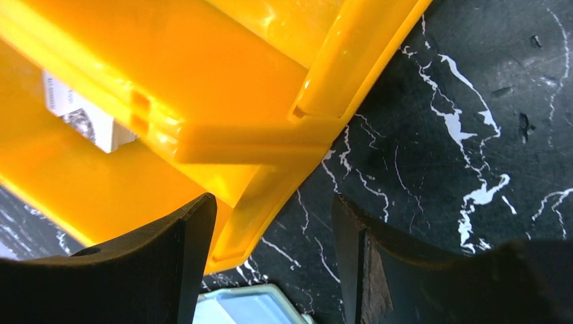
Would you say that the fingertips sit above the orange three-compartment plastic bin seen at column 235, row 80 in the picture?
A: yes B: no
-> B
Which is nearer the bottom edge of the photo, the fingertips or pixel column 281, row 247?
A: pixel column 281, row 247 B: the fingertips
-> A
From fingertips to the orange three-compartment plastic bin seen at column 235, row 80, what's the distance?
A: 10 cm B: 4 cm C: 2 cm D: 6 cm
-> D
